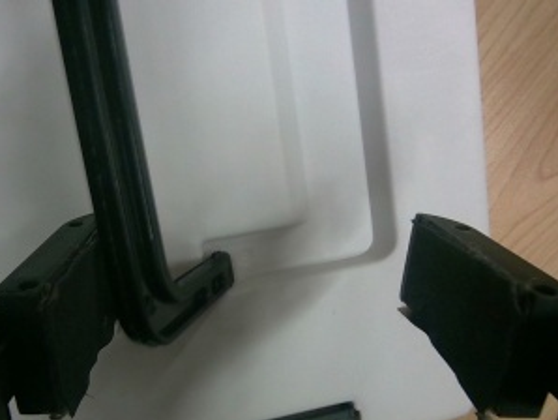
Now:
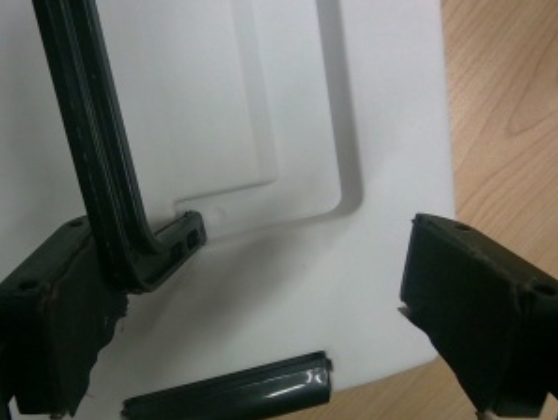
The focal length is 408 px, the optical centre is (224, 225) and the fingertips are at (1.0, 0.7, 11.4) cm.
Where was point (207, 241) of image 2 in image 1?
[234, 282]
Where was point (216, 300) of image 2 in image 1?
[240, 344]
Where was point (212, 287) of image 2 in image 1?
[234, 329]
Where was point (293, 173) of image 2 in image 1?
[324, 214]
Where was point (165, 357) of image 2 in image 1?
[184, 402]
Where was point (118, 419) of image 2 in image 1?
out of view
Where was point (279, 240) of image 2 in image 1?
[310, 284]
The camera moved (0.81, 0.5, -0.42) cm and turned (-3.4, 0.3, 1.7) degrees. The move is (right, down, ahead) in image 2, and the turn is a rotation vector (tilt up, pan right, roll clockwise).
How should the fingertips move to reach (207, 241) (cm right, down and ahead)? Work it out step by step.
Same point in image 1: (234, 282)
Lens distortion: small
Corrected for the turn = (234, 282) rotated by (3.4, -0.3, -1.7) degrees = (233, 257)
Disparity in x = 233 − 207 = 26 px
Pixels from centre = 233 − 224 = 9 px
Depth = (focal length × move right − pixels from centre × move ahead) / disparity = (408 × 0.81 − 9 × (-0.42)) / 26 = (330.48 − (-3.78)) / 26 = 334.26 / 26 = 12.9 cm
Right of the camera = (x − centre x) × depth / focal length = (207 − 224) × 12.9 / 408 = -0.5 cm
Down from the camera = (y − centre y) × depth / focal length = (241 − 225) × 12.9 / 408 = 0.5 cm
From the fingertips = (right, down, depth) − fingertips = (-0.5, 0.5, 12.9) − (1.0, 0.7, 11.4) = (-1.5, -0.2, 1.5) cm
Between the fingers? maybe
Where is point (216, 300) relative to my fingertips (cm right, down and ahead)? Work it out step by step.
Same point in image 1: (240, 344)
Lens distortion: small
Corrected for the turn = (240, 344) rotated by (3.4, -0.3, -1.7) degrees = (241, 318)
Disparity in x = 241 − 216 = 25 px
Pixels from centre = 241 − 224 = 17 px
Depth = (focal length × move right − pixels from centre × move ahead) / disparity = (408 × 0.81 − 17 × (-0.42)) / 25 = (330.48 − (-7.14)) / 25 = 337.62 / 25 = 13.5 cm
Right of the camera = (x − centre x) × depth / focal length = (216 − 224) × 13.5 / 408 = -0.3 cm
Down from the camera = (y − centre y) × depth / focal length = (300 − 225) × 13.5 / 408 = 2.5 cm
From the fingertips = (right, down, depth) − fingertips = (-0.3, 2.5, 13.5) − (1.0, 0.7, 11.4) = (-1.3, 1.8, 2.1) cm
Between the fingers? no
